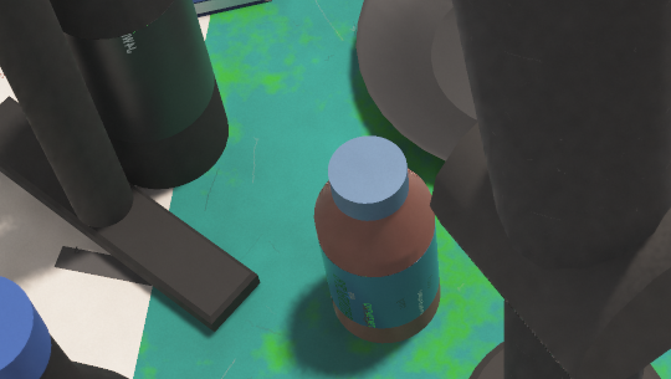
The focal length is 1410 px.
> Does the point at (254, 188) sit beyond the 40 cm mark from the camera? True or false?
True.
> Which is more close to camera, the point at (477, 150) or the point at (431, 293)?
Going with the point at (477, 150).
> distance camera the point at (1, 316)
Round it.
Somewhere near 37 cm.
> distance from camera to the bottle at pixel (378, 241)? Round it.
54 cm or so.
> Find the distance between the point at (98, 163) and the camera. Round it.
I'd say 60 cm.
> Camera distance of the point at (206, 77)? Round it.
I'd estimate 62 cm.
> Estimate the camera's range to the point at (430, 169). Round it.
It's about 65 cm away.
